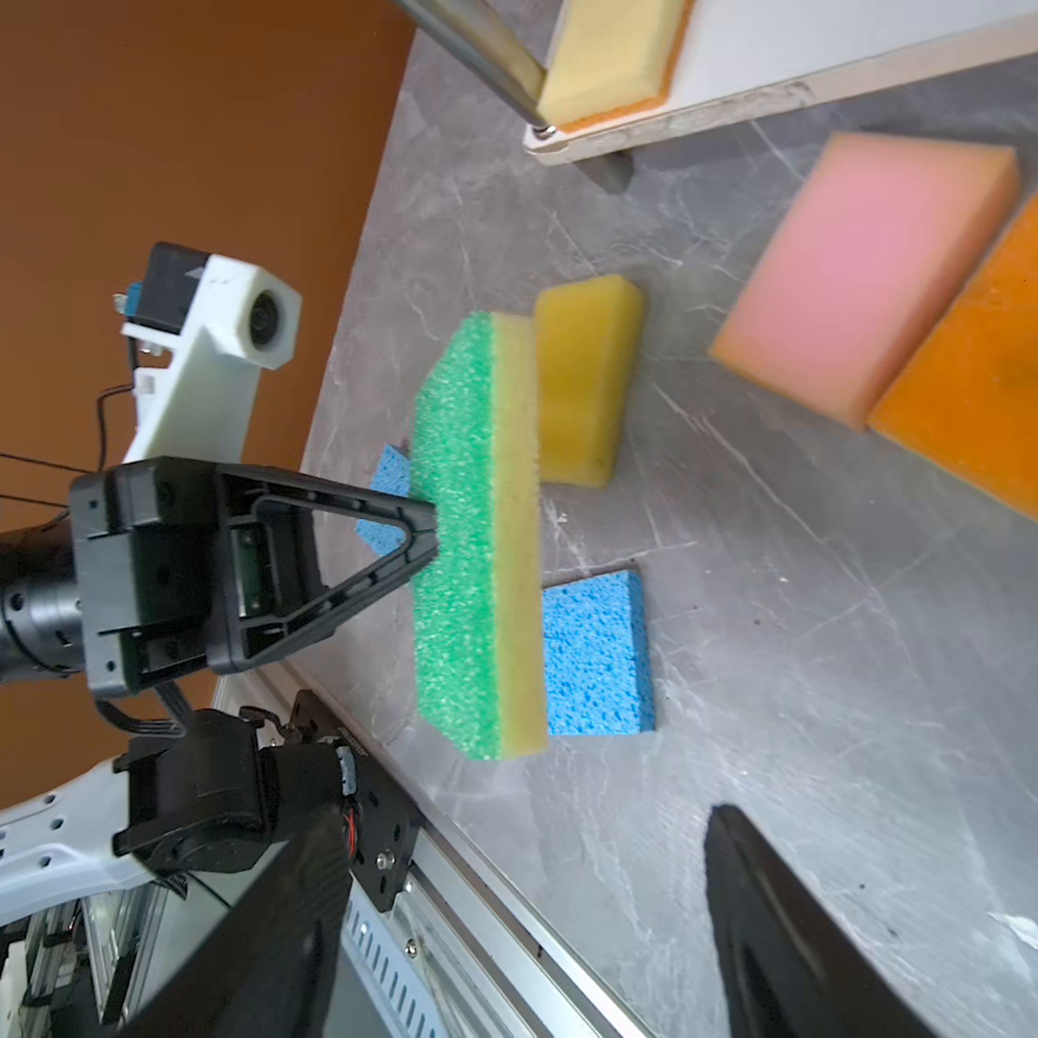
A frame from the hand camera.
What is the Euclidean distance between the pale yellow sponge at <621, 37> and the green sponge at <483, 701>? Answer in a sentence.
The pale yellow sponge at <621, 37> and the green sponge at <483, 701> sit about 0.281 metres from each other.
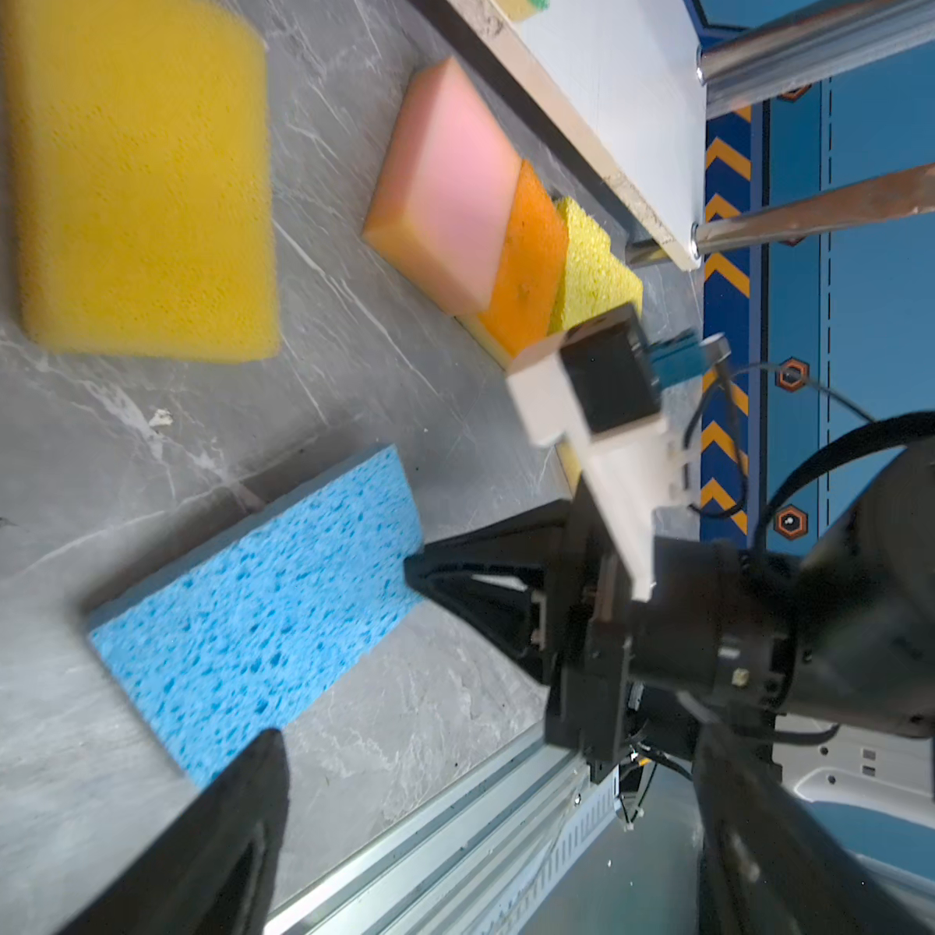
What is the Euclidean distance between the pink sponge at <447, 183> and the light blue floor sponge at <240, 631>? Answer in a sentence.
The pink sponge at <447, 183> and the light blue floor sponge at <240, 631> sit about 0.215 metres from each other.
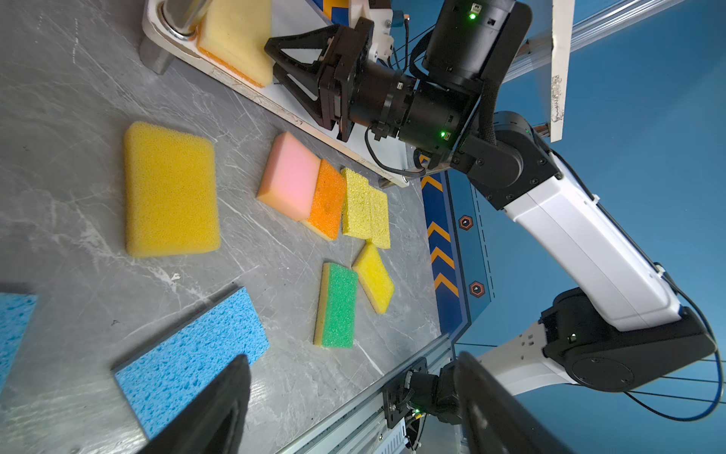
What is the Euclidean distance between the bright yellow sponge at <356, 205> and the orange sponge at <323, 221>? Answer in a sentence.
The bright yellow sponge at <356, 205> and the orange sponge at <323, 221> sit about 0.106 metres from each other.
